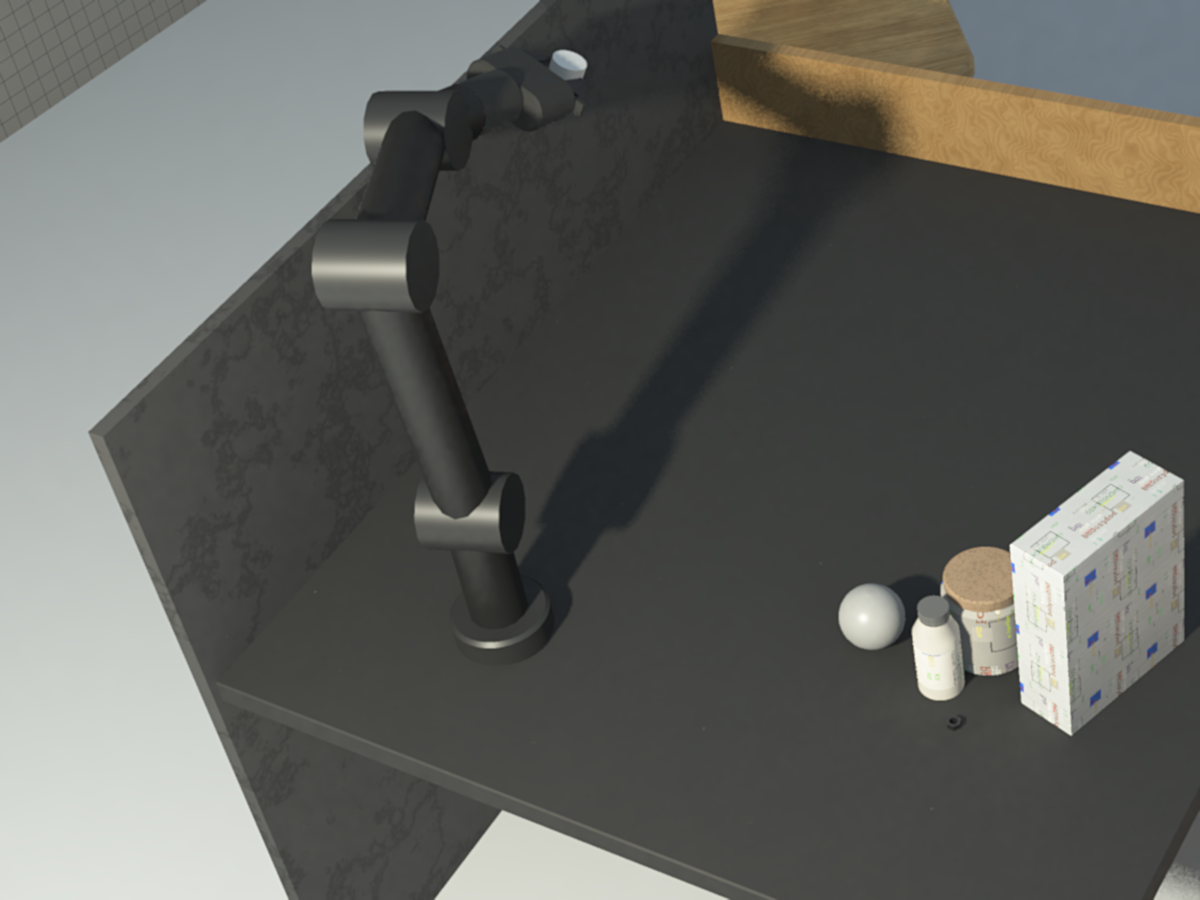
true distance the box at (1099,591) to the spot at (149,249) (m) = 2.51
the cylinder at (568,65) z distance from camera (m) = 2.51
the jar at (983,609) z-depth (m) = 2.17
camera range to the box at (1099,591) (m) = 2.08
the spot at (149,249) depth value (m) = 4.16
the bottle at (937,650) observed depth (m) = 2.18
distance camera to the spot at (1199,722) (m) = 2.15
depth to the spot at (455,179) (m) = 2.57
